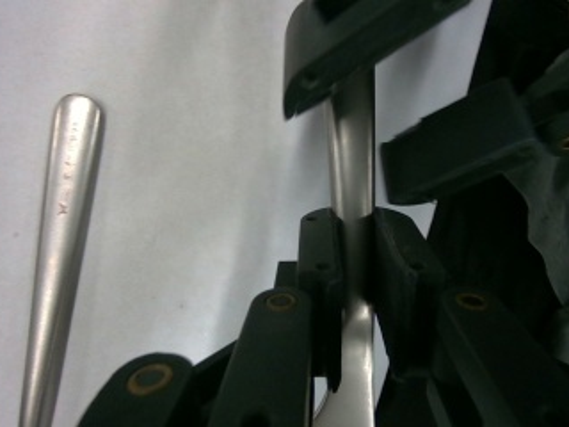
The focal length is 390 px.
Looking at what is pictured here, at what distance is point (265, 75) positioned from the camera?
0.141 metres

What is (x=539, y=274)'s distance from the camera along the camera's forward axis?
0.232 meters

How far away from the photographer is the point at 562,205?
0.223 meters

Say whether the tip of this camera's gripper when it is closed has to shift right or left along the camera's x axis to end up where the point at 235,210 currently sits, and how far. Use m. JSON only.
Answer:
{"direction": "left", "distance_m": 0.038}

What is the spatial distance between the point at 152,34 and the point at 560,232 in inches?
9.59

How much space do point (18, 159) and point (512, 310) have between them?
0.267 meters

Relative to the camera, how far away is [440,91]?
15.4 cm

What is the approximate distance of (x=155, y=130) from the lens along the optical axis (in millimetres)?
137

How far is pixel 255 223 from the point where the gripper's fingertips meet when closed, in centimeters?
4.6

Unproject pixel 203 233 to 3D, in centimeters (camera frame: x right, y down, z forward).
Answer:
(-2.9, 0.7, 14.3)

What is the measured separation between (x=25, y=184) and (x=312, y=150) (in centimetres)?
9.6

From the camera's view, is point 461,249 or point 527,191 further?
point 461,249

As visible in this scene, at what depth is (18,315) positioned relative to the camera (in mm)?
135

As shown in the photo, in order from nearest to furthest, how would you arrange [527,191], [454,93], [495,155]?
[495,155] → [454,93] → [527,191]

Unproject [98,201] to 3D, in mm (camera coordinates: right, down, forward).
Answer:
(-62, -4, 136)

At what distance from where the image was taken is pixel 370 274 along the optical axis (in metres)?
0.084

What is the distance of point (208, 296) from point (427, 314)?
9.7 cm

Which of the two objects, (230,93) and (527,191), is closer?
(230,93)

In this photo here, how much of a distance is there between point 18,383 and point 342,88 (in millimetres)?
142

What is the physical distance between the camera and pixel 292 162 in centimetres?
14.6

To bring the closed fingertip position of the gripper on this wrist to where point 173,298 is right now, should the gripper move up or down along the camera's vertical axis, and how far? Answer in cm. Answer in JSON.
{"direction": "down", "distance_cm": 2.3}

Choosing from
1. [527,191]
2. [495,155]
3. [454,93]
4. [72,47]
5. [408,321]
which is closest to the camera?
[408,321]

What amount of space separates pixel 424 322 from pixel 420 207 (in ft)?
0.329

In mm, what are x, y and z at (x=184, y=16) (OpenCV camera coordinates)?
(-34, -67, 135)

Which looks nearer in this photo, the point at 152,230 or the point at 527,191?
the point at 152,230

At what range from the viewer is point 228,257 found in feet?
0.476

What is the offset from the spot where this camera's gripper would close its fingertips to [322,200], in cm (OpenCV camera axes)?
(-0.6, -1.3, 3.7)
